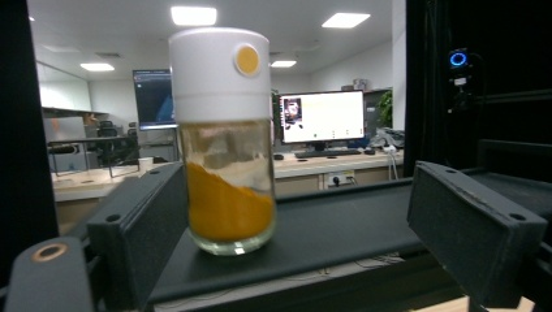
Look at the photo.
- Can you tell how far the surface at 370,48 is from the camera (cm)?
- The surface at 370,48 sits about 504 centimetres away.
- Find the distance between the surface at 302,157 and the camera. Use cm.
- Looks like 181 centimetres.
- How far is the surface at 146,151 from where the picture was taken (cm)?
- The camera is 423 centimetres from the surface at 146,151.
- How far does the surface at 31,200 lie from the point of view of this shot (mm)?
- The camera is 1078 millimetres from the surface at 31,200.
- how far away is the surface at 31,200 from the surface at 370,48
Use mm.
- About 5201 millimetres apart.
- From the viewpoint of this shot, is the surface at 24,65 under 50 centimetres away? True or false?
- false
